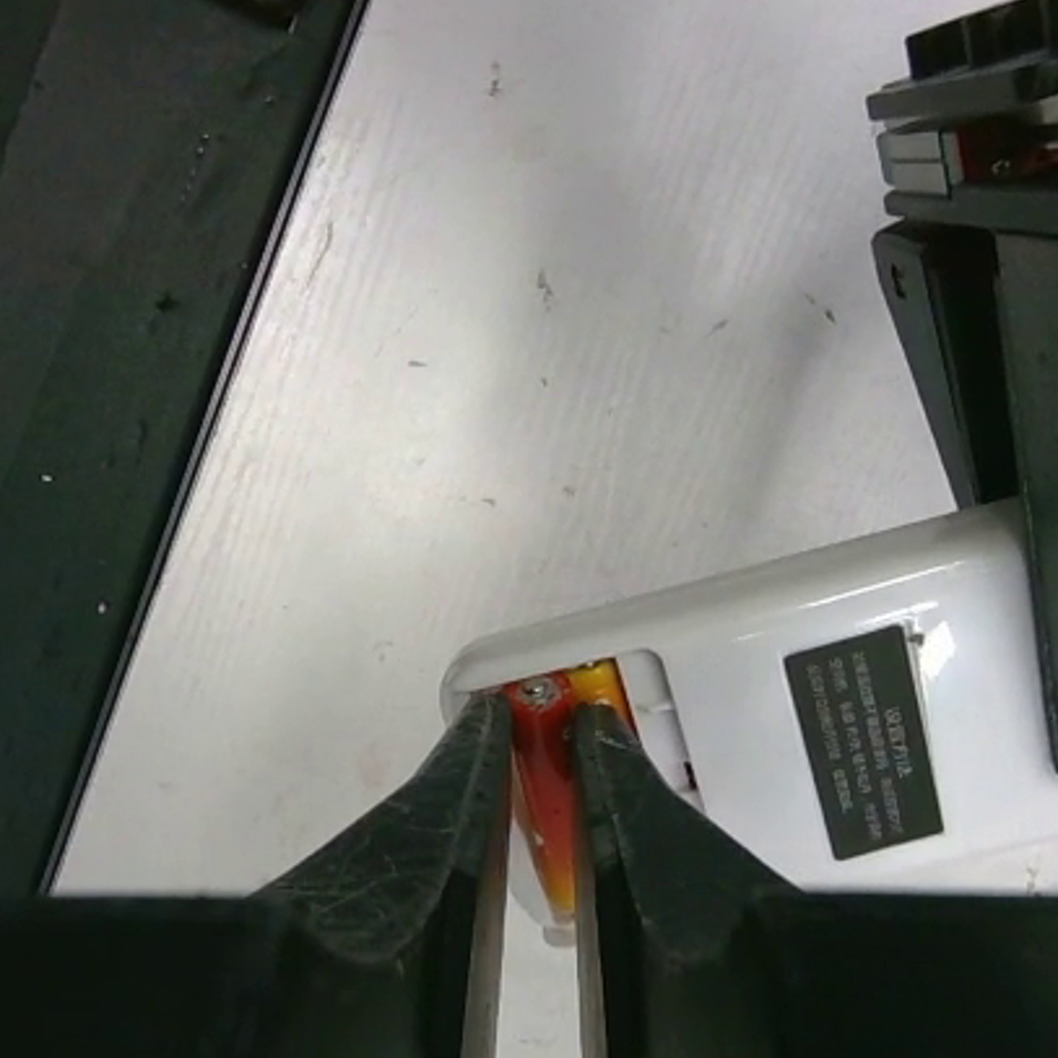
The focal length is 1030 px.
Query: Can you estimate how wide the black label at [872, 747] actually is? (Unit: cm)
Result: I'd put it at 1.6 centimeters.
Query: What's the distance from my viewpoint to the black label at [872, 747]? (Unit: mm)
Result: 148 millimeters or so.
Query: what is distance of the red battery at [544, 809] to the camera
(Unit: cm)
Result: 14.8 centimeters from the camera.
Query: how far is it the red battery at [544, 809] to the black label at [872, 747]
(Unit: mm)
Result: Approximately 48 millimeters.
